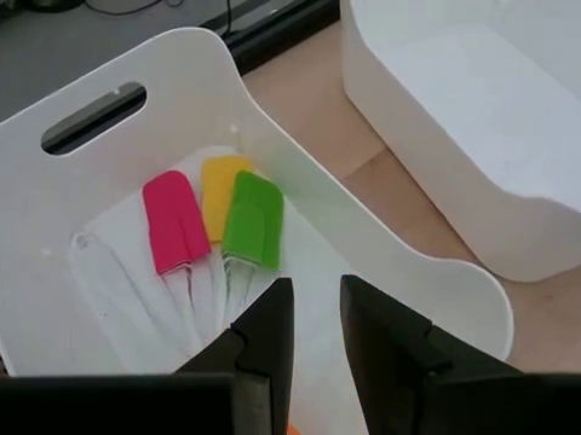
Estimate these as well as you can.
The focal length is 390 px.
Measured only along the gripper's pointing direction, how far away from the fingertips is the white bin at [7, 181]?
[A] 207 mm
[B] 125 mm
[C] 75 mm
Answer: [C]
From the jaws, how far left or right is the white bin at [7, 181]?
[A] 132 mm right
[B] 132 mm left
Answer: [B]
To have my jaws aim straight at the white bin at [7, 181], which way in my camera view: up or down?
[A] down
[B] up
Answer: [B]
